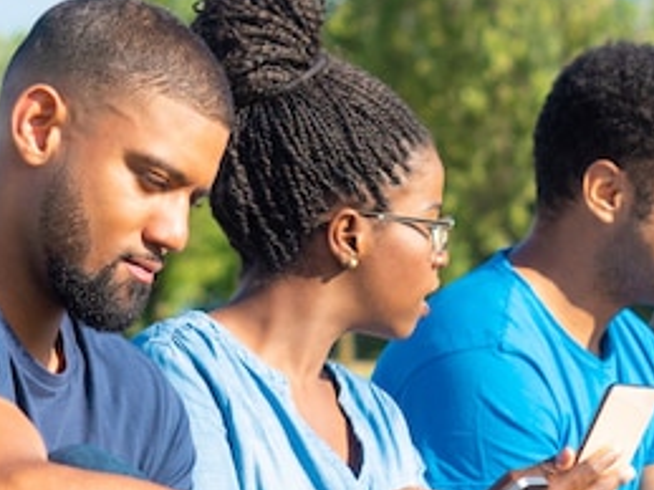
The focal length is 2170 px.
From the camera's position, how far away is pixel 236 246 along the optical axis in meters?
4.10

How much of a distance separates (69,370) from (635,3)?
1237 inches

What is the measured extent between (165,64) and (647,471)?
70.9 inches

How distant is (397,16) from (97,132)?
31997 millimetres

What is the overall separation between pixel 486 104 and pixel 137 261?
30.8m

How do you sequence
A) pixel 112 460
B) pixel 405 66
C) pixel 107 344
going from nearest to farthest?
1. pixel 112 460
2. pixel 107 344
3. pixel 405 66

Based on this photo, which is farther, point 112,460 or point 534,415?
point 534,415

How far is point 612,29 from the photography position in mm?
33398

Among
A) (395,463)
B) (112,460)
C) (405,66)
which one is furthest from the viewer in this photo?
(405,66)

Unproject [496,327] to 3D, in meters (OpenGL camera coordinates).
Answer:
(0.34, -0.17, -4.36)

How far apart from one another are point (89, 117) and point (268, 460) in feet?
2.42

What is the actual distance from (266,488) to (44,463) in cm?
95

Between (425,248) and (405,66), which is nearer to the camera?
(425,248)

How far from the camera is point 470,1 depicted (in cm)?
3454

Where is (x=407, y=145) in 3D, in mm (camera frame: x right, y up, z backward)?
(151, 187, -4075)

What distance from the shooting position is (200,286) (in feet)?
160

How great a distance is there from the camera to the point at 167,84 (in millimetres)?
3220

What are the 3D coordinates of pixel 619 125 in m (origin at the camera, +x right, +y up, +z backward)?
(0.63, 0.26, -4.67)

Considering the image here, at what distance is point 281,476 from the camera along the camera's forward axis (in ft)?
11.9

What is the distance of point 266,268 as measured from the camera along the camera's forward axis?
4017 mm

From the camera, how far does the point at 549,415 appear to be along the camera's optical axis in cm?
428

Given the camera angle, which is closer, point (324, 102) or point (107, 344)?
point (107, 344)

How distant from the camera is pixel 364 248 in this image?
4001 mm
